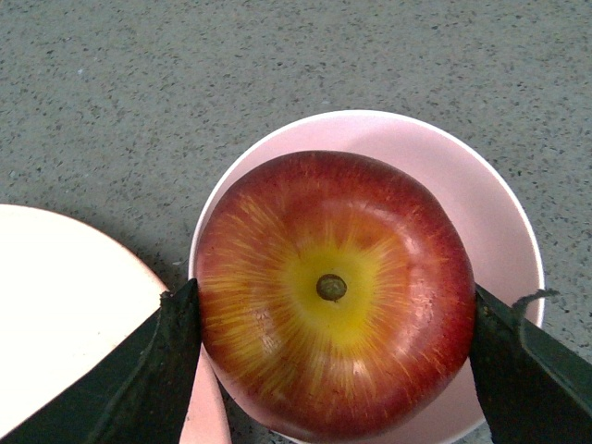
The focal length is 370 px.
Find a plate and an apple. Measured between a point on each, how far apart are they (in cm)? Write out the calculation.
Plate: pixel (67, 273), depth ~ 16.3 cm
Apple: pixel (334, 273), depth ~ 8.9 cm
Difference across the image ~ 11.1 cm
Depth difference = 16.3 - 8.9 = 7.4 cm
Total distance = sqrt(difference across the image**2 + depth difference**2) = sqrt(11.1**2 + 7.4**2) = 13.3 cm
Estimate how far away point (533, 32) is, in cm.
21.3
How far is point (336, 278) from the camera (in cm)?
8.7
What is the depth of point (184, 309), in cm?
8.2
